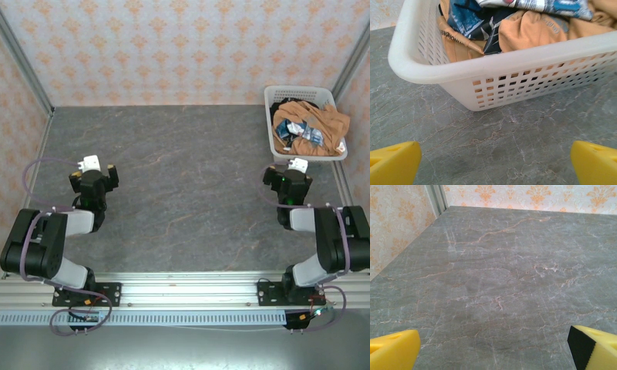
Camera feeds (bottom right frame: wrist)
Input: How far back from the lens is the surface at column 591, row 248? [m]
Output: 0.276 m
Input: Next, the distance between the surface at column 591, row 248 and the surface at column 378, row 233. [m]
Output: 0.422 m
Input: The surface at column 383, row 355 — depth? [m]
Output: 0.066 m
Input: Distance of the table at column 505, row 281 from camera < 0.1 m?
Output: no
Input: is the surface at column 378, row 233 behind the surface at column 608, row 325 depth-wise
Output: yes
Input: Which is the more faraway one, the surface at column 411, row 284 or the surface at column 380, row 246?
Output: the surface at column 380, row 246
